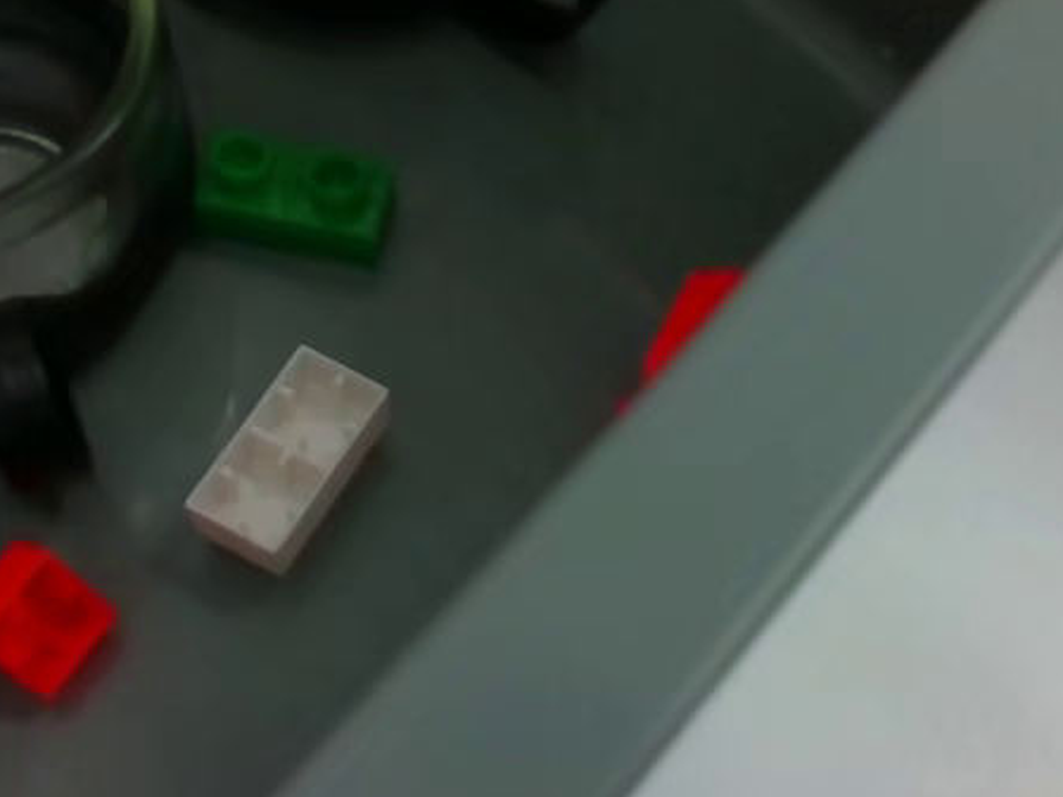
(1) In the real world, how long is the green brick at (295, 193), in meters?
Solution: It measures roughly 0.032 m.
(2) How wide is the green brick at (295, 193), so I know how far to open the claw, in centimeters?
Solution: Close to 1.8 cm.
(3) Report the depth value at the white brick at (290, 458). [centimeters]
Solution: 21.8 cm or so.
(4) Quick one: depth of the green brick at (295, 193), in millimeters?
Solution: 241 mm from the camera.
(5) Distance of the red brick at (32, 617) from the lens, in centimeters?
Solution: Maybe 20.4 cm.
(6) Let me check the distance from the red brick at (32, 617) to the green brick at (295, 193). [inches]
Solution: Roughly 3.3 in in a straight line.
